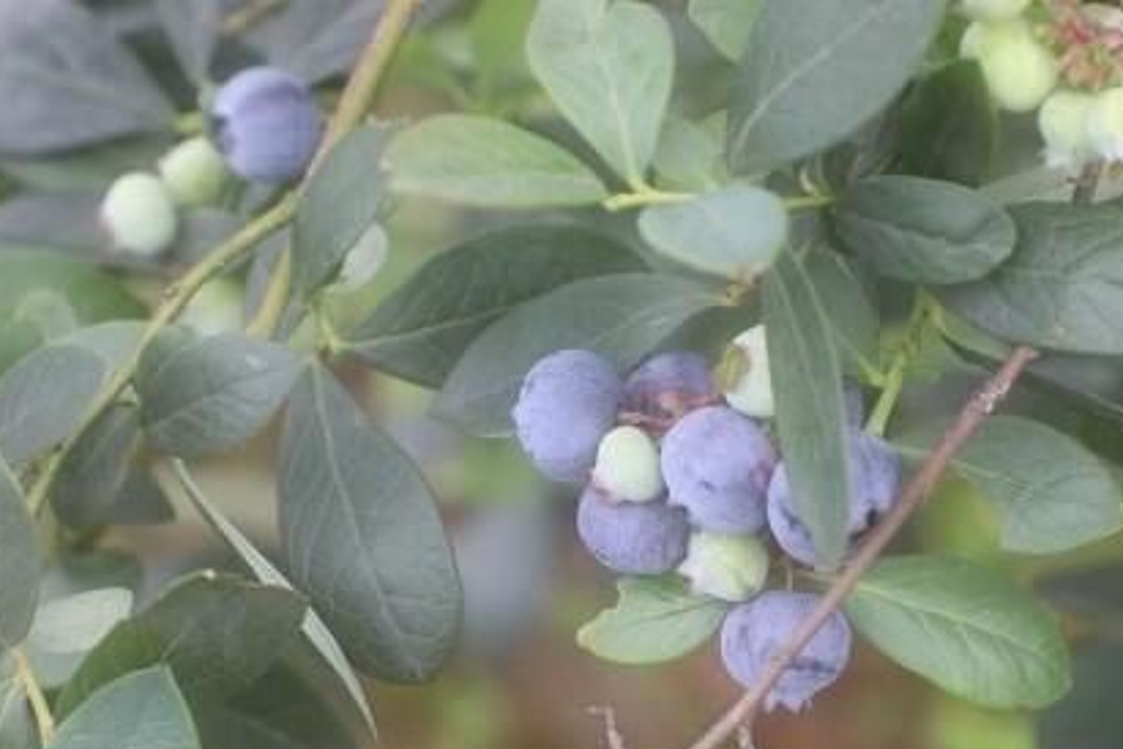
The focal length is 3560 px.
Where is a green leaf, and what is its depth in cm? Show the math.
Pixel: (810, 403)
Endpoints: (788, 252), (832, 567)
Size in pixels = √((832 - 788)² + (567 - 252)²) = 318 px
True size ≈ 3.4 cm
Depth = focal length · true size / size in pixels = 3560 · 3.4 / 318 = 38.1 cm
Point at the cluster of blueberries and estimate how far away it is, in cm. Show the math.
Pixel: (700, 490)
Endpoints: (553, 353), (851, 632)
Size in pixels = √((851 - 553)² + (632 - 353)²) = 408 px
True size ≈ 4.7 cm
Depth = focal length · true size / size in pixels = 3560 · 4.7 / 408 = 41.0 cm
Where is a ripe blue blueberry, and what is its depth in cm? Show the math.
Pixel: (766, 641)
Endpoints: (725, 627), (845, 665)
Size in pixels = √((845 - 725)² + (665 - 627)²) = 126 px
True size ≈ 1.5 cm
Depth = focal length · true size / size in pixels = 3560 · 1.5 / 126 = 42.4 cm
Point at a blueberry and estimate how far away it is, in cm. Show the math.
Pixel: (859, 496)
Endpoints: (774, 534), (897, 460)
Size in pixels = √((897 - 774)² + (534 - 460)²) = 144 px
True size ≈ 1.6 cm
Depth = focal length · true size / size in pixels = 3560 · 1.6 / 144 = 39.6 cm
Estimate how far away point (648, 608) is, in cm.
41.7
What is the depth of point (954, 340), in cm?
43.0
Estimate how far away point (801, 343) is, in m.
0.384
